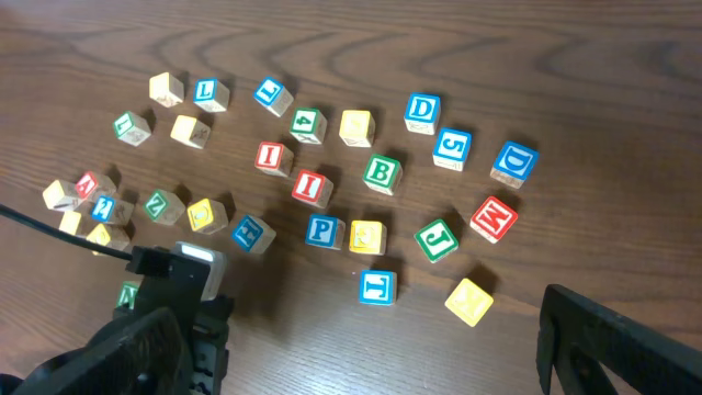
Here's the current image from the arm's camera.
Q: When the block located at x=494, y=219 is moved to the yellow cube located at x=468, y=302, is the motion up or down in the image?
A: down
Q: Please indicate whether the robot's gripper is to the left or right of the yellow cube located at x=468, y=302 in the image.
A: left
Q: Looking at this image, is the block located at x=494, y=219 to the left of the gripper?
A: no
